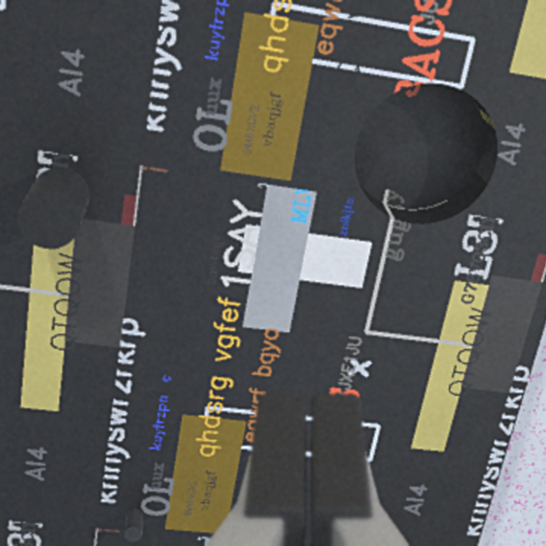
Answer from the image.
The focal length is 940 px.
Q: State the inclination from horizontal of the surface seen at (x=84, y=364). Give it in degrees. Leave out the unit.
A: 0
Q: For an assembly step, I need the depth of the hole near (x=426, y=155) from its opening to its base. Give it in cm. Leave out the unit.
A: 1.2
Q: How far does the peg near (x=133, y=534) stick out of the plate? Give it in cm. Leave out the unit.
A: 0.9
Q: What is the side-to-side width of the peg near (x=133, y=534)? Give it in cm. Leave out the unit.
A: 0.5
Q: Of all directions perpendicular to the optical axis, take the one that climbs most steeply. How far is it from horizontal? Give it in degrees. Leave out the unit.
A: 23
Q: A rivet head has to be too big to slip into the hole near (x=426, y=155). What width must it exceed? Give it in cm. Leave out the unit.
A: 3.9
